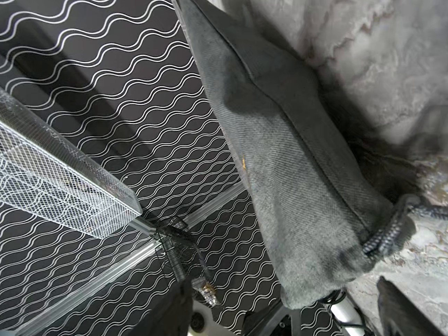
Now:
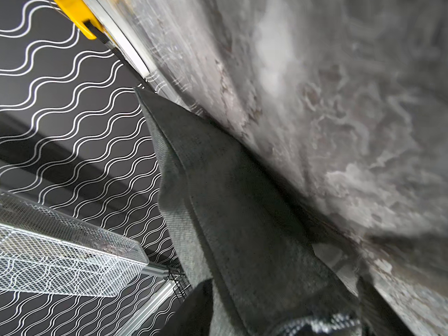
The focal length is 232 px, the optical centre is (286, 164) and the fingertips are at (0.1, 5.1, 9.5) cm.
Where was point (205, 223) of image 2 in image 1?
[299, 127]
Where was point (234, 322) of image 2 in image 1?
[342, 206]
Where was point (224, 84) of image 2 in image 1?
out of view
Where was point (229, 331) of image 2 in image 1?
[337, 214]
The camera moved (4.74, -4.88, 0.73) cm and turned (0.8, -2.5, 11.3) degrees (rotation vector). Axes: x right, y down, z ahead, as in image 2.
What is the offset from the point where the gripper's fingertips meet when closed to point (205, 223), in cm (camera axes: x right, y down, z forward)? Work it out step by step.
Same point in image 1: (299, 127)
Lens distortion: small
Without the rotation = (299, 127) rotated by (-0.8, 2.5, -11.3) degrees = (302, 127)
Parallax in x = 302 - 205 = 97 px
Pixels from centre = 302 - 286 = 16 px
Depth = (focal length · move right - pixels from centre · move ahead) / parallax = (232 · 4.74 - 16 · 0.73) / 97 = (1099.68 - 11.68) / 97 = 1088 / 97 = 11.2 cm
Right of the camera = (x - centre x) · depth / focal length = (205 - 286) · 11.2 / 232 = -3.9 cm
Down from the camera = (y - centre y) · depth / focal length = (223 - 164) · 11.2 / 232 = 2.8 cm
Offset = (right, down, depth) - fingertips = (-3.9, 2.8, 11.2) - (0.1, 5.1, 9.5) = (-4.0, -2.3, 1.7) cm
Between the fingers? no
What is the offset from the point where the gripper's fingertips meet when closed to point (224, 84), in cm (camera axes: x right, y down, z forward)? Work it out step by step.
Same point in image 1: out of view, so can't triangulate
Depth by eye ≈ 10.5 cm
Right of the camera ≈ -2.8 cm
Down from the camera ≈ -3.4 cm
Offset = (right, down, depth) - fingertips = (-2.8, -3.4, 10.5) - (0.1, 5.1, 9.5) = (-2.9, -8.5, 1.0) cm
Between the fingers? no
